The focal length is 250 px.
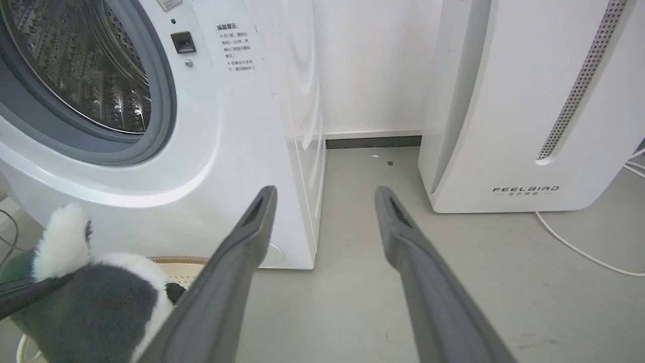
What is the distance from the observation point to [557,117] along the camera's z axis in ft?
1.42

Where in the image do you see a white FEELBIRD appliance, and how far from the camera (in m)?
(504,101), 0.427 m

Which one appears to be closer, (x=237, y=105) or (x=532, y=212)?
(x=237, y=105)

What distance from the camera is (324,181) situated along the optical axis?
32.45 inches

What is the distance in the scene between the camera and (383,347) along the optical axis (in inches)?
17.63

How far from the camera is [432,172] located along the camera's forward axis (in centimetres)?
64.5

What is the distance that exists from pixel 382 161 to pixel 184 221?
2.140 ft

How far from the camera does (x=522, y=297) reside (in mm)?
485

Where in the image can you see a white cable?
(579, 251)

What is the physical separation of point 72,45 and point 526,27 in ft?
3.10

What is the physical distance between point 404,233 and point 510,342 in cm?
54.3

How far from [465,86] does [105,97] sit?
2.789ft

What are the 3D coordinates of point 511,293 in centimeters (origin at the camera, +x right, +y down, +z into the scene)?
(38.9, 23.4, 49.5)

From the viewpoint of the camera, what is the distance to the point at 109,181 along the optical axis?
441 mm

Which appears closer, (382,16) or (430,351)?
(430,351)

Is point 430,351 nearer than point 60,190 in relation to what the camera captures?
Yes

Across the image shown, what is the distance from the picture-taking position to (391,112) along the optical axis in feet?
2.77

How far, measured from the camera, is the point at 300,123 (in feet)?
1.43

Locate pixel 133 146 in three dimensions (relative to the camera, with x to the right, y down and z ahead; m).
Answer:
(-0.295, -0.052, 0.382)
